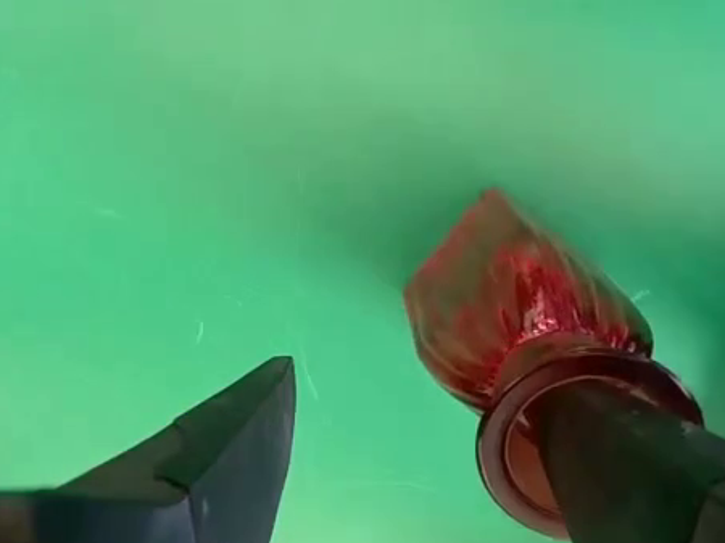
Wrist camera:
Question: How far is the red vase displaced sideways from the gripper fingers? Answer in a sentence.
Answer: In the left-right direction, the red vase is displaced from the claw by 0.024 m to the right.

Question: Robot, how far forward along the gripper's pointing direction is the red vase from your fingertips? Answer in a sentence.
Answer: Projected onto the approach axis, the distance from the fingertips to the red vase comes to 0.009 m.

